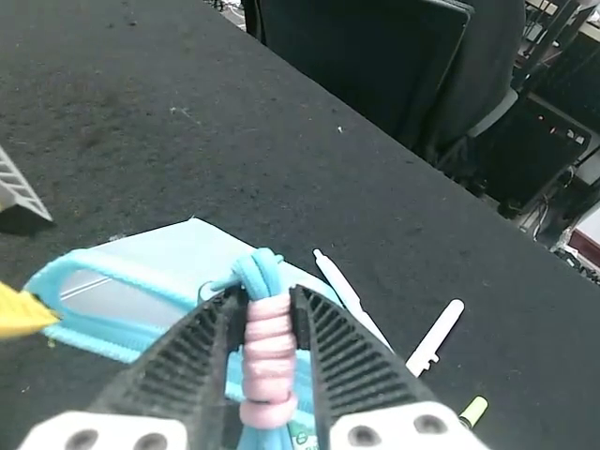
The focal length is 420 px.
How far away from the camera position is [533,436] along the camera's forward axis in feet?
1.01

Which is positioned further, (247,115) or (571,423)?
(247,115)

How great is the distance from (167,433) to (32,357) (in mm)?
233

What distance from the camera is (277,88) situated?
1.581ft

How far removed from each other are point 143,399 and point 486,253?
0.39 meters

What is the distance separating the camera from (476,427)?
302 mm

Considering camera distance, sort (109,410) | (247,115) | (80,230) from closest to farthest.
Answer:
(109,410)
(80,230)
(247,115)

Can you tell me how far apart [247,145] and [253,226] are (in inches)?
3.83

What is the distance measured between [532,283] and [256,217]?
0.866 ft

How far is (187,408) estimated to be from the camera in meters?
0.08

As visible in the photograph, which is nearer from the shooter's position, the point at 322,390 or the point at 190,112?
the point at 322,390

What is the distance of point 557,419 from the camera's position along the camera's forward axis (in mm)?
321

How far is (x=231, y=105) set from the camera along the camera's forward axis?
0.44 metres

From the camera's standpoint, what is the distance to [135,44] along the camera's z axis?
46.3 centimetres

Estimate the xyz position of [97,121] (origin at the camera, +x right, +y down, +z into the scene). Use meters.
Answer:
(-0.177, -0.089, 0.383)

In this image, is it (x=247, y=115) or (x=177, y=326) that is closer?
(x=177, y=326)

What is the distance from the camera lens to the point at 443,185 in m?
0.45

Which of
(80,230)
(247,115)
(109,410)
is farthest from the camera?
(247,115)

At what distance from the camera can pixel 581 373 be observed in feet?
1.15

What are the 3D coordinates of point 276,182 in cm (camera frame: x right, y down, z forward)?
(-1.8, -3.6, 39.3)

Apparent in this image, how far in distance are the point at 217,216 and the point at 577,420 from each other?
32.4 cm

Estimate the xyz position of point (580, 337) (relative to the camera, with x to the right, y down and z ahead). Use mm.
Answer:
(251, 102, 373)

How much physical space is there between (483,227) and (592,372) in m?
0.15
